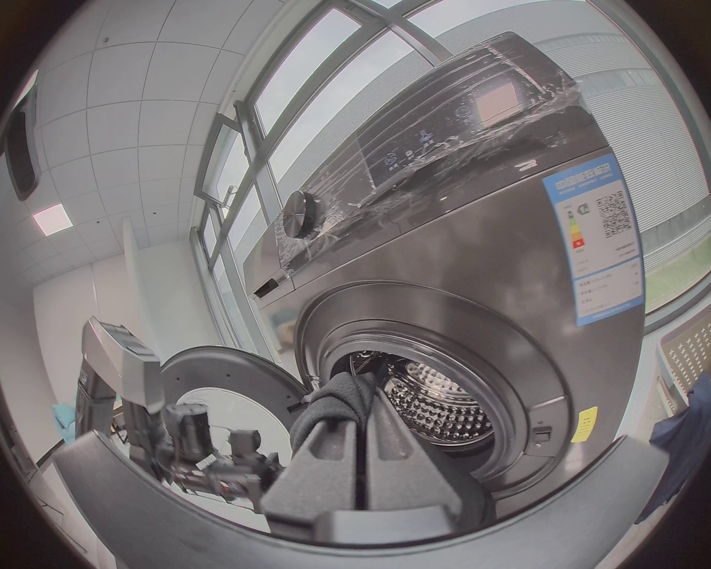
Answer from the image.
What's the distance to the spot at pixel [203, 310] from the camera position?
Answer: roughly 3.115 m
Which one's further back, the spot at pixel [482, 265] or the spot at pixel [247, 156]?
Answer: the spot at pixel [247, 156]
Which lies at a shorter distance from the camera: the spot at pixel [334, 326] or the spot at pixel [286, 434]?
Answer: the spot at pixel [334, 326]
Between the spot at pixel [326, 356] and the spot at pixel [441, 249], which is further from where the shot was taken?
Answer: the spot at pixel [326, 356]
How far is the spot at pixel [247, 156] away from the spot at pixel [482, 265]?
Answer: roughly 1.996 m
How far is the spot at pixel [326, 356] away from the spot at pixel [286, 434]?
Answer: roughly 0.224 m
